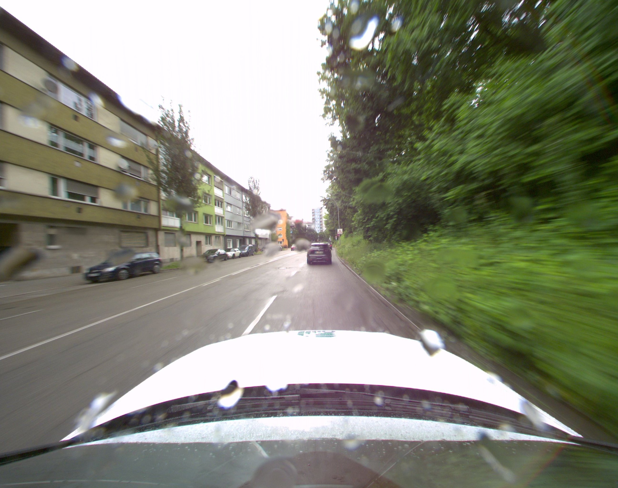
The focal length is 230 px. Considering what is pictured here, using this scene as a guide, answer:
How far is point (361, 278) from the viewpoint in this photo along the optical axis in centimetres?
925

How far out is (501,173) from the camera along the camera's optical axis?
4788 mm

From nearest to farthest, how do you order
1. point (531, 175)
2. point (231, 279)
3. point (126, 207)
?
point (531, 175) < point (231, 279) < point (126, 207)

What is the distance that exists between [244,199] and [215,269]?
35.5 metres

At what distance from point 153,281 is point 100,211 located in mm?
10251

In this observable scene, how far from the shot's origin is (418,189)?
8.60 metres

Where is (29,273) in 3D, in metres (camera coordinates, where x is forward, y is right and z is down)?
(12.41, -15.22, 1.64)

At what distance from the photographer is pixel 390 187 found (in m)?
9.01

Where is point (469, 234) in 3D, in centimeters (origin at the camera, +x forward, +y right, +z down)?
(564, 381, -19)

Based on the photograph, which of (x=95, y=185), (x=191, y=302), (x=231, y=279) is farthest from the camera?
(x=95, y=185)

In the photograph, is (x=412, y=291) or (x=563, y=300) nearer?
(x=563, y=300)

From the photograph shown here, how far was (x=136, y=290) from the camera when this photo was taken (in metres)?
8.44

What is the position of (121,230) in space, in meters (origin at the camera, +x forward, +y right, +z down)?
(18.46, -15.31, -0.93)

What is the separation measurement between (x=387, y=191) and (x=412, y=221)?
1.79 meters

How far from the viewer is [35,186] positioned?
41.1 feet

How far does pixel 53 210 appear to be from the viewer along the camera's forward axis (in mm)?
13240

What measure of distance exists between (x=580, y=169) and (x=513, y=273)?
11.9 feet

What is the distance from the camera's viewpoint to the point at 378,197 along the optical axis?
11310mm

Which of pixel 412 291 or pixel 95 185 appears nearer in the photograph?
pixel 412 291

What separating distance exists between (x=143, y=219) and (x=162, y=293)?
1671 centimetres

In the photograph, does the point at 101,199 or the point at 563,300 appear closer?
the point at 563,300

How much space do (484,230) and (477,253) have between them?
244 centimetres

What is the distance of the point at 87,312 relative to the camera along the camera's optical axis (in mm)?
5489
